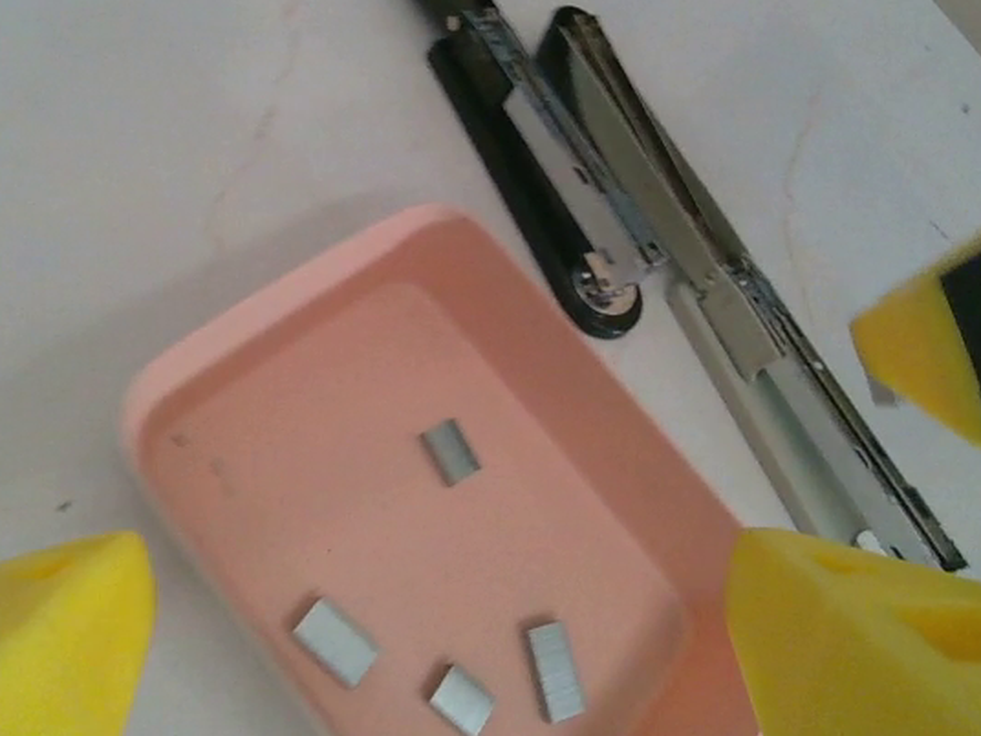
Sideways, where's the long metal magazine rail seen at (x=738, y=328) compared to the fingertips? In centimetres, please. Reply in plain English.

Close to 12.3cm right.

Tell me whether the jaws would still fall short of the long metal magazine rail seen at (x=738, y=328) once pushed 38cm along their axis.

No.

